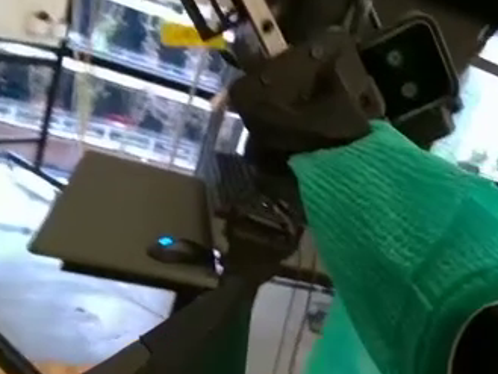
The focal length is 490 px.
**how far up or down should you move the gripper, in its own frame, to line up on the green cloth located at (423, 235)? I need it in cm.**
1.7 cm up

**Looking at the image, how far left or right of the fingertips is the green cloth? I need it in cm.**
1.3 cm right

